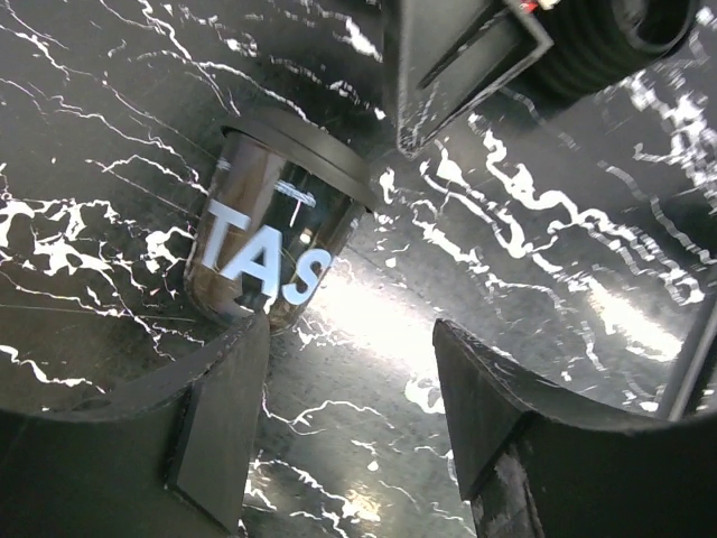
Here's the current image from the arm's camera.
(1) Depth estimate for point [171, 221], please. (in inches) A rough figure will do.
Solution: 10 in
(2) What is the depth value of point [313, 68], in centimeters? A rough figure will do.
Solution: 29 cm
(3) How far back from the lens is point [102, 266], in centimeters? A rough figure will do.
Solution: 25 cm
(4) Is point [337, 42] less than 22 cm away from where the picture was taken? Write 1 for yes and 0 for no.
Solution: 0
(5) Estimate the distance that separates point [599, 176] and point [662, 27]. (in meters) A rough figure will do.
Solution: 0.11 m
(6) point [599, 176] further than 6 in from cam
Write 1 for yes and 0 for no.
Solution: 1
